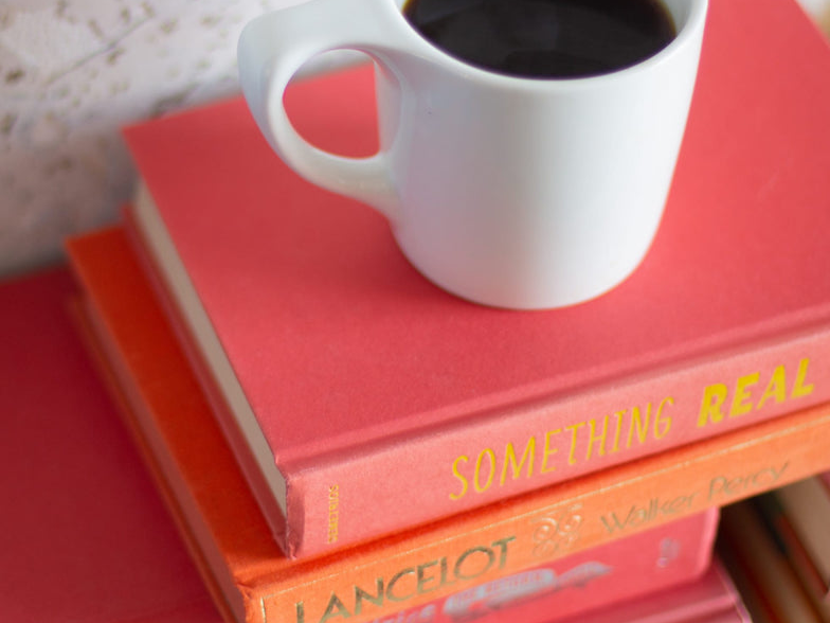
**Question:** Depth reading at the book spine at (625, 425)?
**Answer:** approximately 53.3 cm

